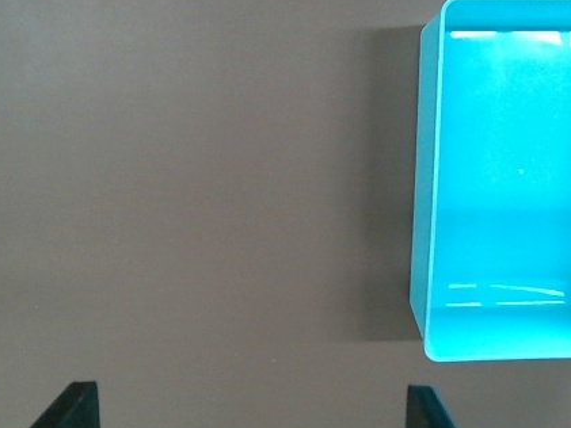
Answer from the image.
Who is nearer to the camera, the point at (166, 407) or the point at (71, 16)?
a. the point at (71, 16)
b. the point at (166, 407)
a. the point at (71, 16)
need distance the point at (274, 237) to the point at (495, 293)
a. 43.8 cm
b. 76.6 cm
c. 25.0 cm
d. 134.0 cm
c. 25.0 cm
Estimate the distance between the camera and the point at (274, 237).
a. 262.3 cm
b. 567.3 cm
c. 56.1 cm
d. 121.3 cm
c. 56.1 cm
